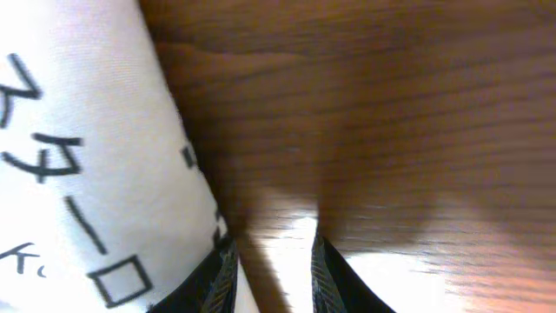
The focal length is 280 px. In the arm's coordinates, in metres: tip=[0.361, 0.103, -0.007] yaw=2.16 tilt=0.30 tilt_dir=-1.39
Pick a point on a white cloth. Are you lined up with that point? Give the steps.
White cloth: pixel (120, 209)
Spot straight below the gripper: (279, 248)
Offset right in the image ≈ -0.031 m
Offset up in the image ≈ 0.028 m
Image right, in the arm's axes = (cos(yaw), sin(yaw)) = (cos(2.16), sin(2.16)) = (-0.556, 0.831)
Image up, in the arm's axes = (-sin(yaw), cos(yaw)) = (-0.831, -0.556)
Move = offset right · image right + offset up · image up = -0.031 · (-0.556, 0.831) + 0.028 · (-0.831, -0.556) = (-0.006, -0.041) m
New position = tip + move = (0.361, 0.103) + (-0.006, -0.041) = (0.355, 0.062) m
Distance to move = √((-0.006)² + (-0.041)²) = 0.041 m
Lined up (within 0.02 m)? 0.041 ≥ 0.02, so no
